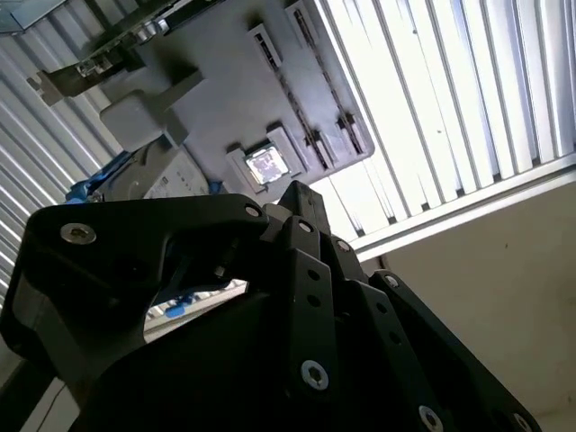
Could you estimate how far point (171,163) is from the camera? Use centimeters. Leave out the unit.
32.3

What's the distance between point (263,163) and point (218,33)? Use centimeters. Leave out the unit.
12.3

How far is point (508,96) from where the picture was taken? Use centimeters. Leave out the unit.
33.8

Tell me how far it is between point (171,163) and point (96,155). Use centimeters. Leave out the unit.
11.3

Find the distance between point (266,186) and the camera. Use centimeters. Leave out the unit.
38.0

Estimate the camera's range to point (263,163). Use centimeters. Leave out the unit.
35.8

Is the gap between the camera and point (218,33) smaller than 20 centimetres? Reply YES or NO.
NO

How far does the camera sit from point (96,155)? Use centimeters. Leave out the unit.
37.7

